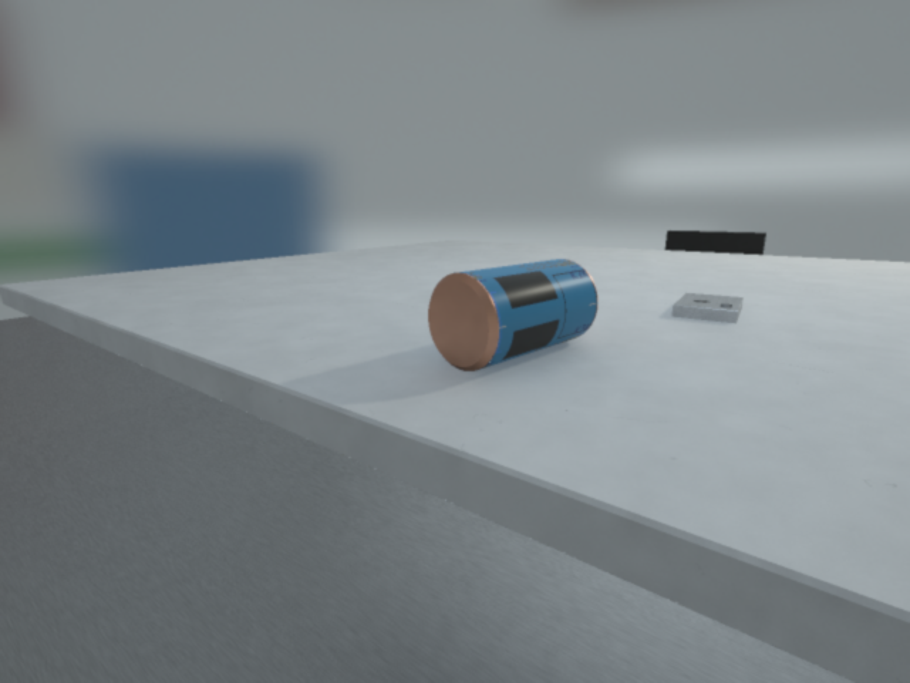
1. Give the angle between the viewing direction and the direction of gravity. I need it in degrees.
74 degrees
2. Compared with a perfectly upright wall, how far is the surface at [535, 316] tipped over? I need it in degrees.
6 degrees
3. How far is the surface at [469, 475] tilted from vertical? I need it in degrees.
0 degrees
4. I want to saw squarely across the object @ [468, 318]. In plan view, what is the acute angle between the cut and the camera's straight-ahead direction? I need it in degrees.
43 degrees
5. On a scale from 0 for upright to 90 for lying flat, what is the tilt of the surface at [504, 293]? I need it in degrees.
40 degrees
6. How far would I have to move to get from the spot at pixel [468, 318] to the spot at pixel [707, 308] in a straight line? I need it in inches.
11.0 in
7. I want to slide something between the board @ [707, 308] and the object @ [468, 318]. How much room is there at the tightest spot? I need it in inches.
5.7 in
